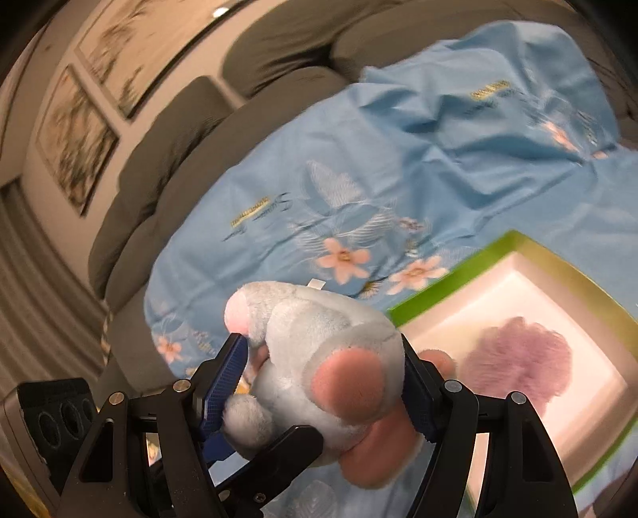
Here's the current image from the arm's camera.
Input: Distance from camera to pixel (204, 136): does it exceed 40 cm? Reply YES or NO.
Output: YES.
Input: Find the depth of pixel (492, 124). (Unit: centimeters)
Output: 27.9
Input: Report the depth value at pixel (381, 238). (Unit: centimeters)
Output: 39.0
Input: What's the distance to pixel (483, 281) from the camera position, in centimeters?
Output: 26.1
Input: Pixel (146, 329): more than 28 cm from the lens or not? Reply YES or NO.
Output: YES.
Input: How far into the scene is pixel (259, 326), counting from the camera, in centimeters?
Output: 10.7
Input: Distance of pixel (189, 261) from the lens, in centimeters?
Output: 52.1
